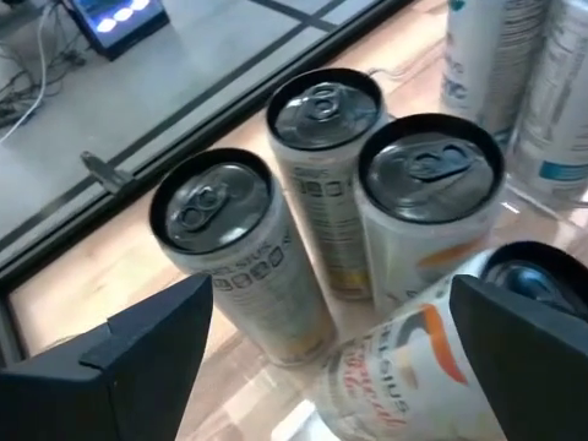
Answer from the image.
up-down alignment to the mid-table can at 325,109, tool frame	up 1.7 inches
remaining fingertip advance to the mid-table can at 325,109	3.7 inches
